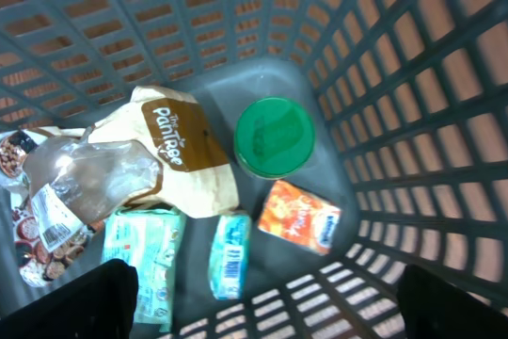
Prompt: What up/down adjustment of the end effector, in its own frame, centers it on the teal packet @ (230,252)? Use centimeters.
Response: In the end effector's frame, the vertical correction needed to align with the teal packet @ (230,252) is 11.1 cm down.

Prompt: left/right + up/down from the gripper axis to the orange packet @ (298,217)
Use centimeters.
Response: The gripper should go 3.2 cm to the right and 9.9 cm down.

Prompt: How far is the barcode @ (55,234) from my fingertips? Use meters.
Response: It measures 0.240 m.

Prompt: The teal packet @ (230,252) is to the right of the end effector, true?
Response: no

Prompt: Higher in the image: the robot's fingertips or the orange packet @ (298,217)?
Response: The orange packet @ (298,217) is higher in the image.

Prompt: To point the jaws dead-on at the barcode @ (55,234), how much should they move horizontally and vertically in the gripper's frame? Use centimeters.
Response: The in-plane displacement from the gripper axis to the barcode @ (55,234) amounts to 17.7 cm to the left and 8.9 cm down.

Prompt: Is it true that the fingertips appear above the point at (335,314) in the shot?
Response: Yes.

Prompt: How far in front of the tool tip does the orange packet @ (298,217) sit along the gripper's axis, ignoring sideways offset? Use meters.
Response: Around 0.175 m forward.

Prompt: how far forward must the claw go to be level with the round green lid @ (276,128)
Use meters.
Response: 0.165 m.

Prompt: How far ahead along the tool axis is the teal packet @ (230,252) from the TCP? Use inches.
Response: Around 5.5 in forward.

